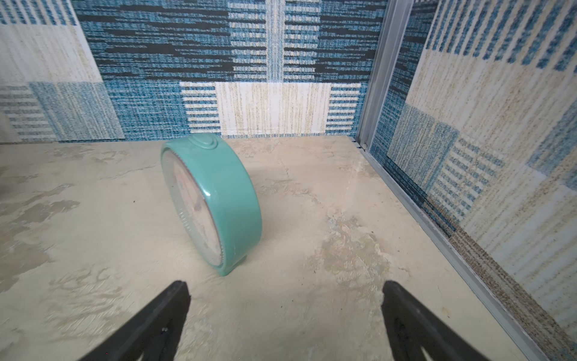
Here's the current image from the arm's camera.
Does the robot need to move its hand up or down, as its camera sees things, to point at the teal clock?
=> Up.
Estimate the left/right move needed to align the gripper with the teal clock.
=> Left 0.057m.
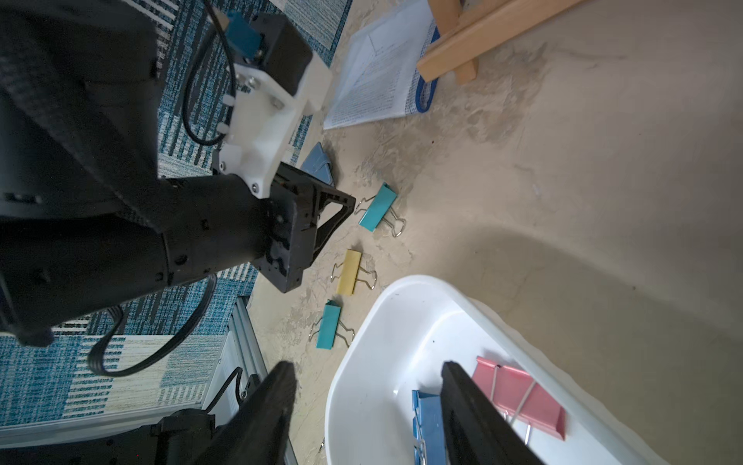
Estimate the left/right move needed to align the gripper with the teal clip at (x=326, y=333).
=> Left 0.051m.
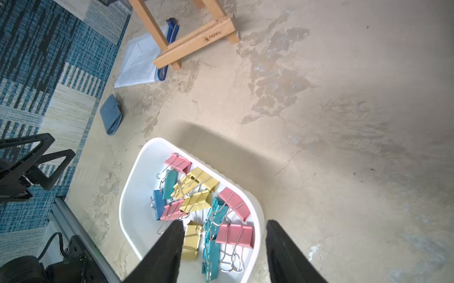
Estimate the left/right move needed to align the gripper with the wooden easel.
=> Left 0.010m.
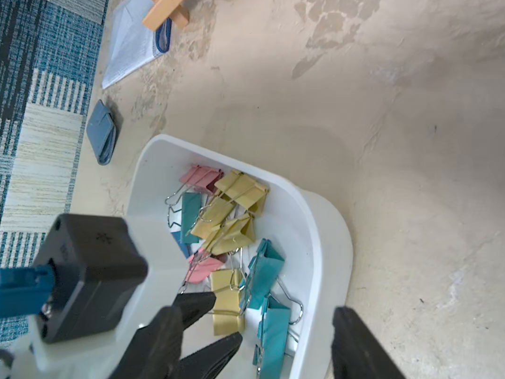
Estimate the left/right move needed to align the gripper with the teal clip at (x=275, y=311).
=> Right 0.015m.
